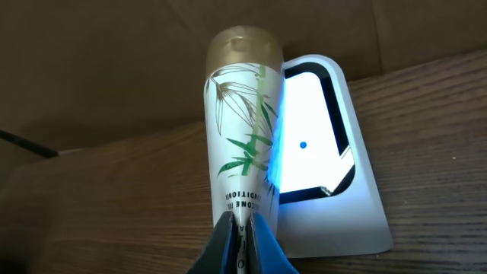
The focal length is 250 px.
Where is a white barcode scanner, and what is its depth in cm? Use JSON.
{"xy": [358, 217], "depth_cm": 13.1}
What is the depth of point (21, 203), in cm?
52.4
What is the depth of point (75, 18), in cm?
23.6
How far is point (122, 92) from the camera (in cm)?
32.9
